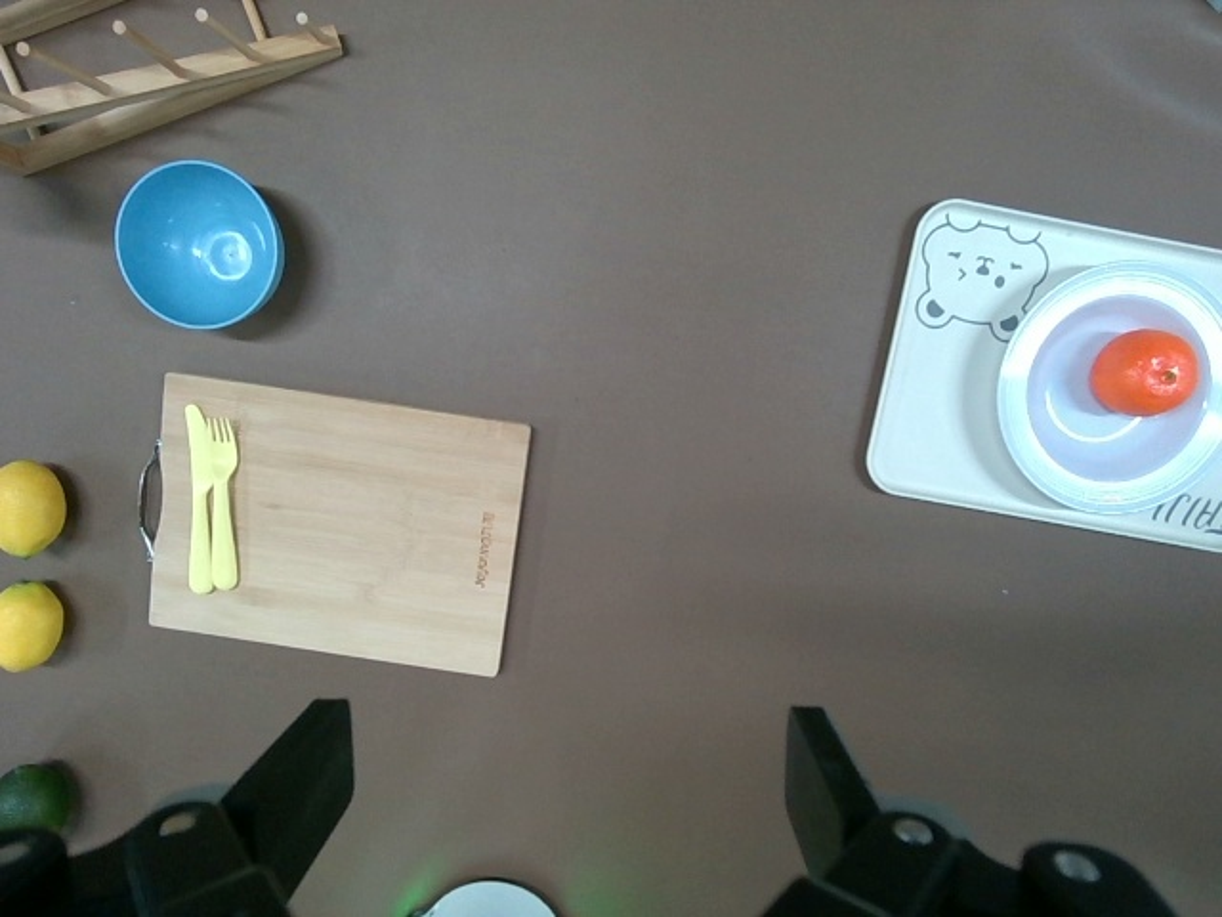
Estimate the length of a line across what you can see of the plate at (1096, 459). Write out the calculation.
Actual size: about 22.6 cm
Opposite edges: (1109, 264), (1109, 512)
Size in the image = 512 - 264 = 248 px
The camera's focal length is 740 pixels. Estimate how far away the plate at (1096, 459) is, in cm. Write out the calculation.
Distance = focal length * actual size / size in the image = 740 * 22.6 / 248 = 67.4 cm
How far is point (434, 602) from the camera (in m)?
0.688
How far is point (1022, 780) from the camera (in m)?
0.723
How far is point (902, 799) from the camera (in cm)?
72.5
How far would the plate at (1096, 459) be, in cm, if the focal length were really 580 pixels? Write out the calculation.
Distance = focal length * actual size / size in the image = 580 * 22.6 / 248 = 52.9 cm
